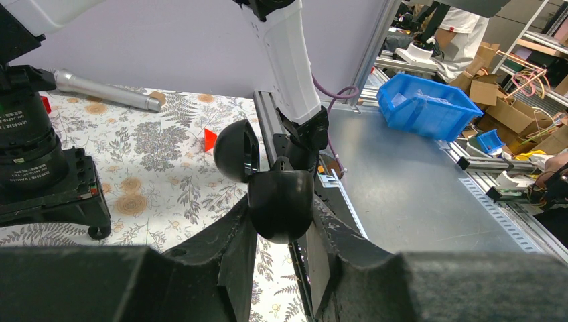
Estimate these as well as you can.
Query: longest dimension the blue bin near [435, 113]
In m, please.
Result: 0.26
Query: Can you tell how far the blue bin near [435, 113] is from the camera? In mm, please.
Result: 773
